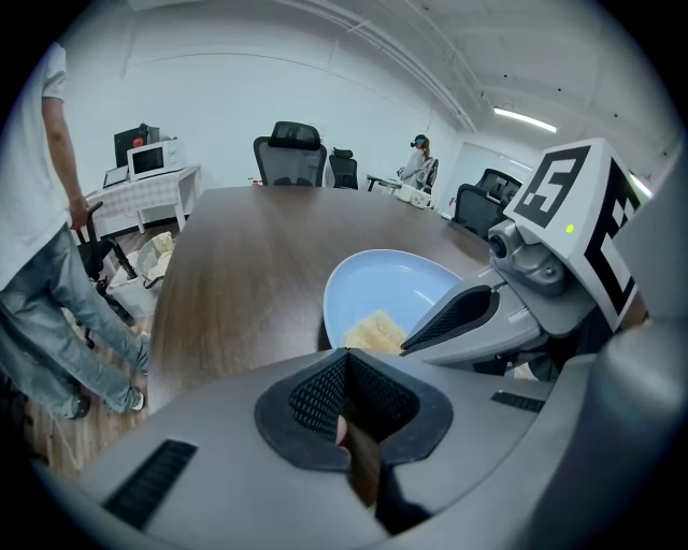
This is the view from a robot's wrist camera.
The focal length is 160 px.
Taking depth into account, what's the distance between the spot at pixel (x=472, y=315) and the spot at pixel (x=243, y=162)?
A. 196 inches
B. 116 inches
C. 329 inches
B. 116 inches

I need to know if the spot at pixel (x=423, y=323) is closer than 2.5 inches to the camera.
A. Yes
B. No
B. No

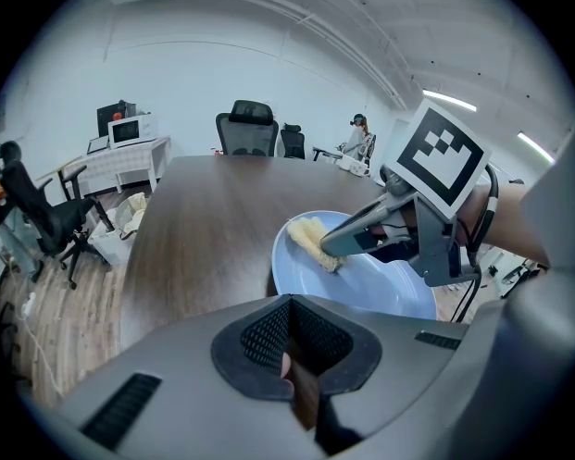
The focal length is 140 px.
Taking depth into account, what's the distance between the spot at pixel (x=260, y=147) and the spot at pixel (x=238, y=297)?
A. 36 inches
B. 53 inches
B. 53 inches

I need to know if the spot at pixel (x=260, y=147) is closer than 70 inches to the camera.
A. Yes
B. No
A. Yes

